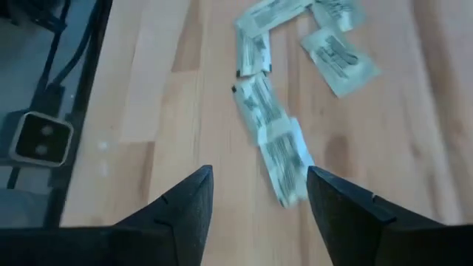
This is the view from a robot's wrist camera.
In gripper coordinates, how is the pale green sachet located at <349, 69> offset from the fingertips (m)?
0.073 to the right, 0.036 up, 0.095 forward

